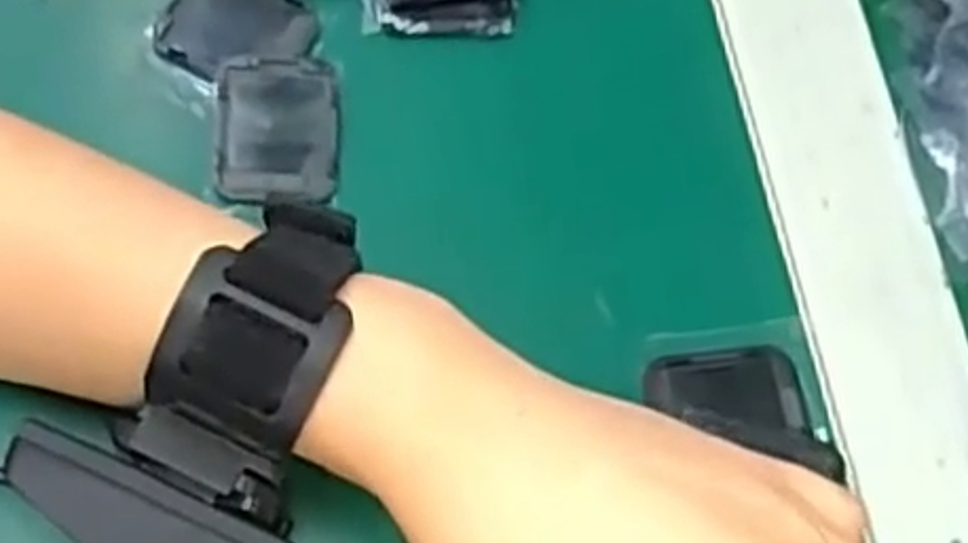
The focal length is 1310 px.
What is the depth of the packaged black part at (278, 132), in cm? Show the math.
Opposite edges: (276, 59), (276, 203)
Actual span ~ 3.8 cm
Span in pixels = 203 - 59 = 144 px
Depth = focal length * actual span / span in pixels = 1310 * 3.8 / 144 = 34.6 cm
